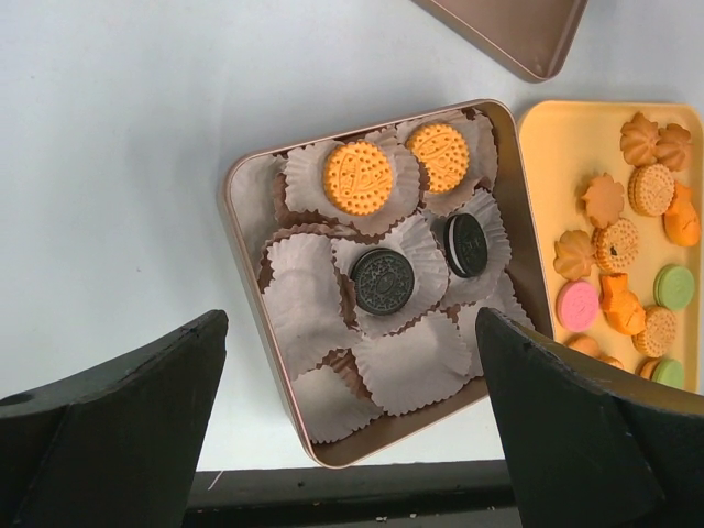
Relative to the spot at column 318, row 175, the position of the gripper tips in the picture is lower.
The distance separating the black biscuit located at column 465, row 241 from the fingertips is 16.8 cm.
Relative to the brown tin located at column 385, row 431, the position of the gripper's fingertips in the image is higher.
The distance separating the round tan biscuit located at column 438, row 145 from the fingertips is 18.7 cm.
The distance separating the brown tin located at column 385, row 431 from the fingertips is 14.9 cm.
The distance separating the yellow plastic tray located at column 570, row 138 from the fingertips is 30.0 cm.
